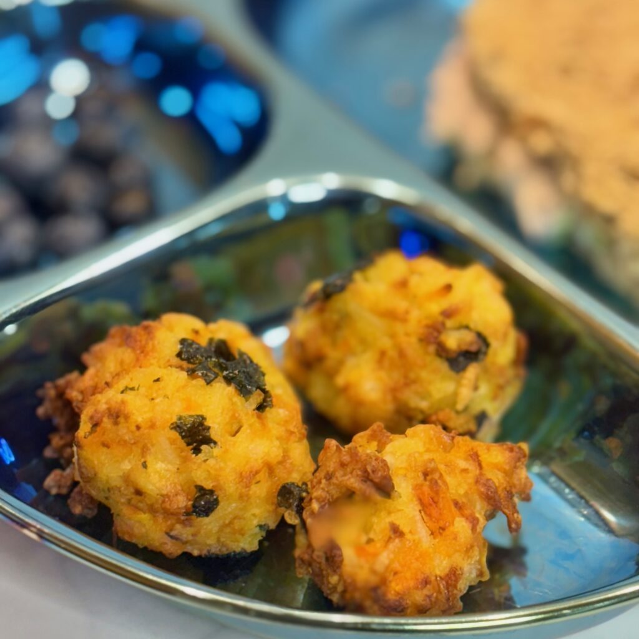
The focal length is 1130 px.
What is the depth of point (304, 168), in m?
0.230
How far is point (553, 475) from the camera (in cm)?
18.7
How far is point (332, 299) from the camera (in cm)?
18.9
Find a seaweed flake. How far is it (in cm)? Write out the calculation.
Pixel: (225, 368)
Edges: (180, 342), (271, 396)
Size in pixels = sqrt((271 - 180)**2 + (396 - 342)**2) = 106 px
Real size ~ 1.6 cm
Depth = focal length * real size / size in pixels = 1130 * 1.6 / 106 = 17.1 cm
